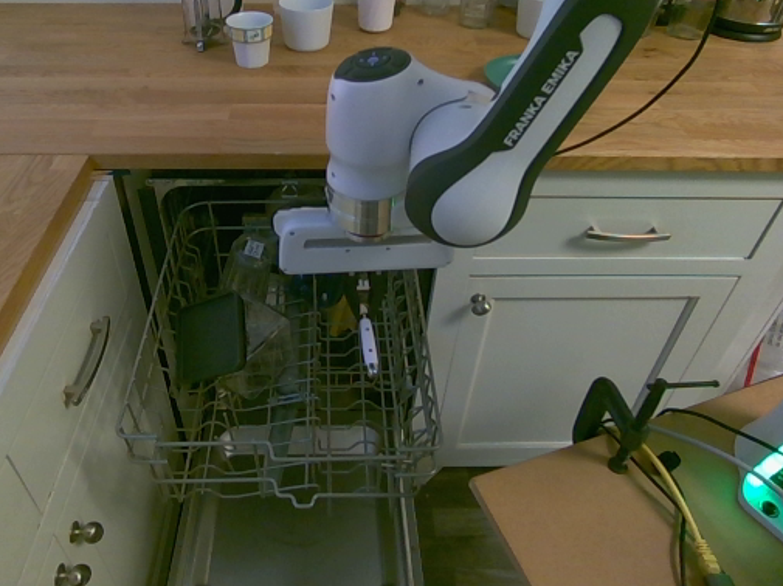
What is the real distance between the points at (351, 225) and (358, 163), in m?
0.079
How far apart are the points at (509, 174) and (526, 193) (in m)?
0.025
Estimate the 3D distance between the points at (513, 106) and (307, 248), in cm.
29.8
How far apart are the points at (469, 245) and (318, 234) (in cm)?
19.5
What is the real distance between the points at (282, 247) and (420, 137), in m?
0.207
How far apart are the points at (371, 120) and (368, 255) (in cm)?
18.9
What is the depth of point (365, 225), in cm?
63.1
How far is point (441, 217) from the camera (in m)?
0.507
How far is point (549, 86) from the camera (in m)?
0.447
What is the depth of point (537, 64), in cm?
44.4
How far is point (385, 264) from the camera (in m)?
0.701
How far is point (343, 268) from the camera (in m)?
0.705
